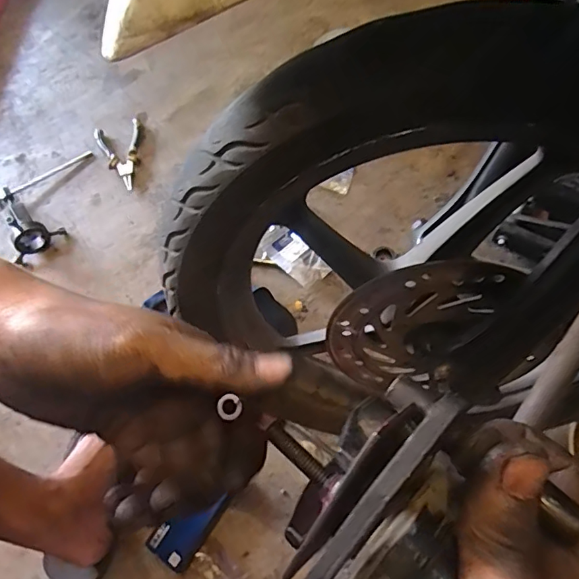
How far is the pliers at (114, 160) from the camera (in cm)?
86.2
